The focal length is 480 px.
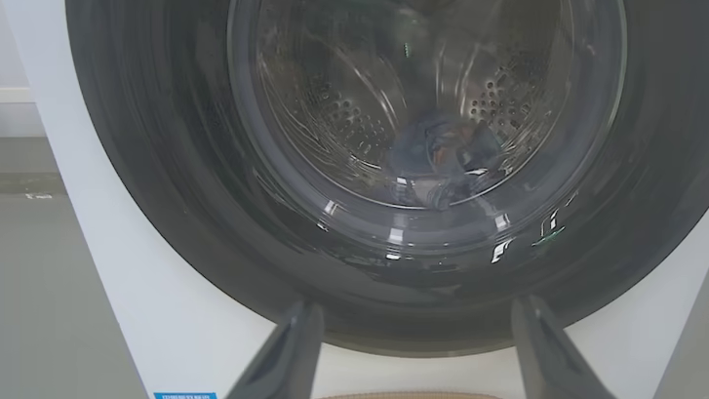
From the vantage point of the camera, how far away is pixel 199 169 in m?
0.367

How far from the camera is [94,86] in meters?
0.330

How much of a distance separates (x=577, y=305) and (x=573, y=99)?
0.554 feet

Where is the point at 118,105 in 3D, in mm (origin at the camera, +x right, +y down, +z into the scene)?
(-150, -60, 332)

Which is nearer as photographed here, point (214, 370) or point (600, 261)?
point (600, 261)

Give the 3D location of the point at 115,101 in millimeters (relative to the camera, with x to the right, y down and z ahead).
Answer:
(-151, -62, 331)

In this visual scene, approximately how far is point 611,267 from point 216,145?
1.050 ft

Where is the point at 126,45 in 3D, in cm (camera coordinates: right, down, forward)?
(-13.9, -9.5, 31.9)

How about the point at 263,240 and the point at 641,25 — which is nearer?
the point at 641,25

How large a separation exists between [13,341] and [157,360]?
385 mm

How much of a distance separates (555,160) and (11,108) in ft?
3.703

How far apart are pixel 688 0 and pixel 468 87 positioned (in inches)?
6.50

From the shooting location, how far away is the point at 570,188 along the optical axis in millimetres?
368

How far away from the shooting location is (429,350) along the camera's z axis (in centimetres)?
40.5

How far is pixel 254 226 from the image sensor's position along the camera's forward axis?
0.381 metres

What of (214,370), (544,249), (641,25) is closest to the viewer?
(641,25)

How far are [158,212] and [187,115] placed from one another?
0.246ft

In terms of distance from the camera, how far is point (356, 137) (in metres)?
0.408

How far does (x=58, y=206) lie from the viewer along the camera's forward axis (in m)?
1.038

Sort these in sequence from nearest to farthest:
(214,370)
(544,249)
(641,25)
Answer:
(641,25), (544,249), (214,370)

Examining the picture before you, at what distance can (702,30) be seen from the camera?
11.03 inches

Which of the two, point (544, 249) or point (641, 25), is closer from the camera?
point (641, 25)

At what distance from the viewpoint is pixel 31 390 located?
0.661 meters
